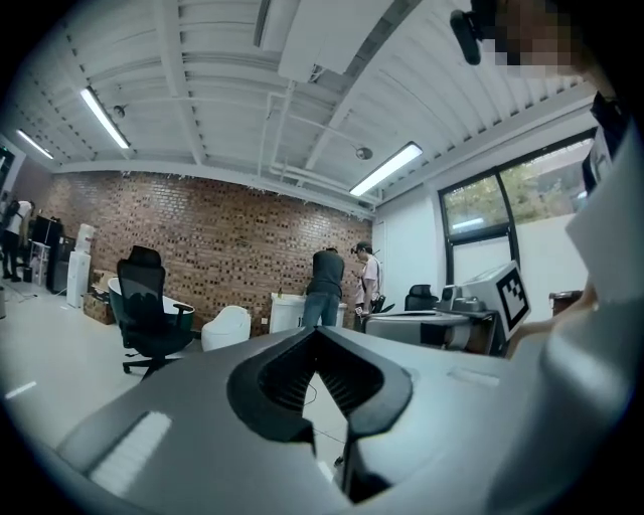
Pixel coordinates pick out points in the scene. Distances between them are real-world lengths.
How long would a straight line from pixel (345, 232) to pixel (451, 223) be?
~5.8 ft.
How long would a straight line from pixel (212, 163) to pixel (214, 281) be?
~6.4 ft.
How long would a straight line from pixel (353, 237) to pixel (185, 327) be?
~9.6 ft.
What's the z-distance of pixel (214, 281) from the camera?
~6.2 ft.
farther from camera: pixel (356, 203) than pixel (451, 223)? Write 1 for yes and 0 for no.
1
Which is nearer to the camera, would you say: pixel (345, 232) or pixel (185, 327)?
Pixel (185, 327).
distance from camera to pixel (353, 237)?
~9.4 ft.
